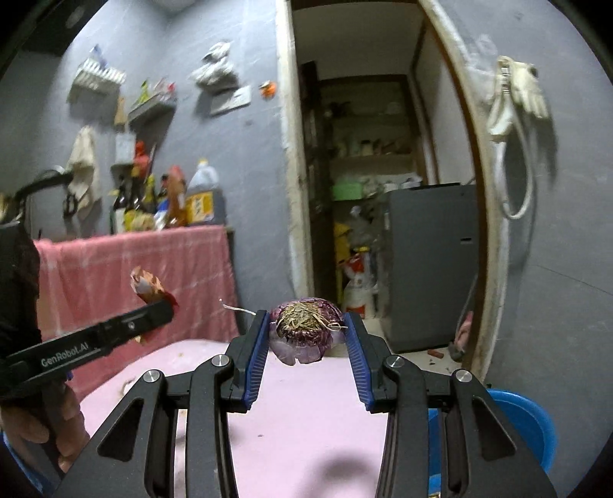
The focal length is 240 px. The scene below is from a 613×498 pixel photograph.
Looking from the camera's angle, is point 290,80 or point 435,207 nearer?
point 290,80

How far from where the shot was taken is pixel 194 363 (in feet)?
1.163

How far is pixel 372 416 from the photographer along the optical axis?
8.76 inches

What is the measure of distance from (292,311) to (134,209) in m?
0.842

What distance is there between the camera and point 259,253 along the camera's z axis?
0.804 metres

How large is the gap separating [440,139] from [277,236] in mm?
1446

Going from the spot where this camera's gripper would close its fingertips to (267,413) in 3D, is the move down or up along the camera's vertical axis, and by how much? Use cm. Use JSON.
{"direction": "down", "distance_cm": 16.4}

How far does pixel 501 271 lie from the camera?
0.607m

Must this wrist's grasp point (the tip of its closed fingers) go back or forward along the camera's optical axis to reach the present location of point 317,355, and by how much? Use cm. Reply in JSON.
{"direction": "back", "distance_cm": 2.1}

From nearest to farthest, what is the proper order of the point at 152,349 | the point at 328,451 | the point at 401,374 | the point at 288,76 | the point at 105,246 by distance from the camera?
the point at 401,374 → the point at 328,451 → the point at 105,246 → the point at 152,349 → the point at 288,76

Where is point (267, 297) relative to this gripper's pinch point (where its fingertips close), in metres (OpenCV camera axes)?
(-0.130, 0.112, 0.690)

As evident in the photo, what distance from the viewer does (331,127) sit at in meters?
1.861

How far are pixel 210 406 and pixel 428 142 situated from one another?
6.797ft

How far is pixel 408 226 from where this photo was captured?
1.013 m

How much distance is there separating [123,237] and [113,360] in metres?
0.245

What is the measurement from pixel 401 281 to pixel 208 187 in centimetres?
93.1

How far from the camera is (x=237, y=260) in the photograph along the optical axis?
0.823 m

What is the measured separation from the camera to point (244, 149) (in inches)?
29.93

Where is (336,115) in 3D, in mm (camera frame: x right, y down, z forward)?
(294, -1264, 1849)

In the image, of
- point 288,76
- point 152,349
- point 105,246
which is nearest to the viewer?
point 105,246

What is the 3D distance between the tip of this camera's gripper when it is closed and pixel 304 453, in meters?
0.173

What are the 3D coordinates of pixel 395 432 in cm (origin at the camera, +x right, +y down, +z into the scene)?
(2.4, 4.7, 4.5)

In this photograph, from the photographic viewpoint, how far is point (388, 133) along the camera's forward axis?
1.779 m

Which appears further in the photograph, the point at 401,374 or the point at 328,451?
the point at 328,451

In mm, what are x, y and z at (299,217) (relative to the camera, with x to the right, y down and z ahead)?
(-16, -126, 767)

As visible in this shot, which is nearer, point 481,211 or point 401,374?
point 401,374

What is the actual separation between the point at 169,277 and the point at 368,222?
145.2cm
